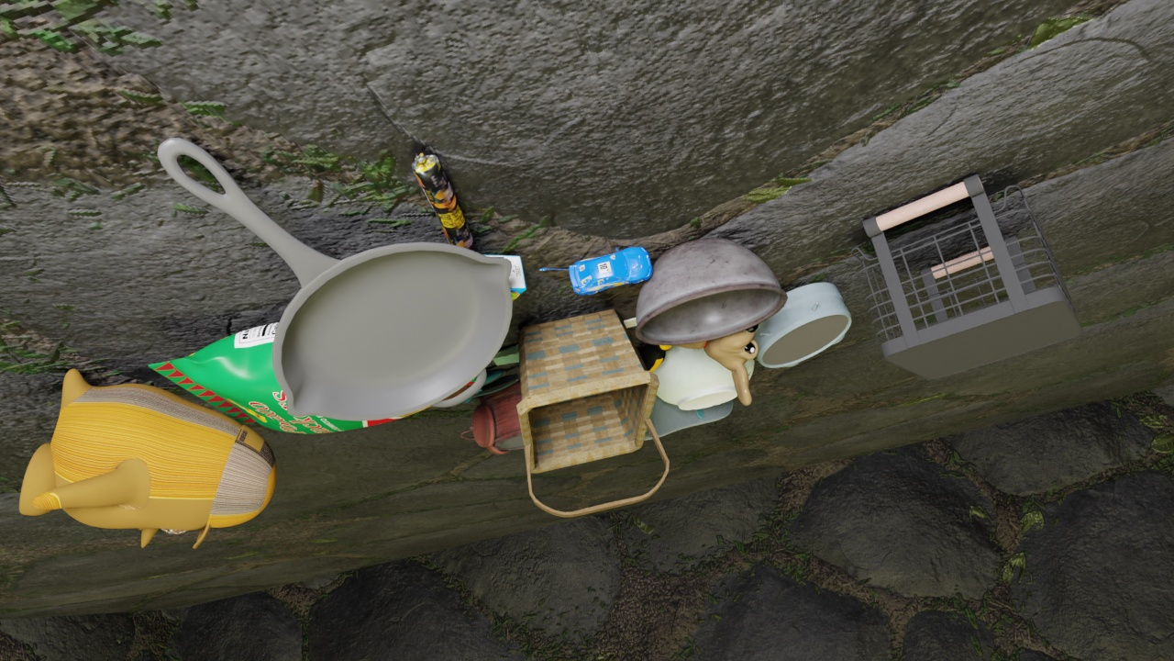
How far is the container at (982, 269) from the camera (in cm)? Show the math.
Opposite edges: (874, 306), (1048, 247)
True size across the line of sight ≈ 18.7 cm
Size in pixels = √((1048 - 874)² + (306 - 247)²) = 184 px
Focal length ≈ 840 px
Depth = focal length × true size / size in pixels = 840 × 18.7 / 184 = 85.4 cm
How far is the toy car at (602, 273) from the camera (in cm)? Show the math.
Opposite edges: (541, 271), (642, 247)
True size across the line of sight ≈ 9.2 cm
Size in pixels = √((642 - 541)² + (271 - 247)²) = 104 px
Depth = focal length × true size / size in pixels = 840 × 9.2 / 104 = 74.3 cm
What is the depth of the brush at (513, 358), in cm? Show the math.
Opposite edges: (492, 361), (635, 317)
True size across the line of sight ≈ 17.2 cm
Size in pixels = √((635 - 492)² + (361 - 317)²) = 150 px
Depth = focal length × true size / size in pixels = 840 × 17.2 / 150 = 96.3 cm
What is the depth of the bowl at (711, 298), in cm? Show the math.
Opposite edges: (635, 333), (786, 295)
True size across the line of sight ≈ 14.9 cm
Size in pixels = √((786 - 635)² + (333 - 295)²) = 156 px
Depth = focal length × true size / size in pixels = 840 × 14.9 / 156 = 80.2 cm
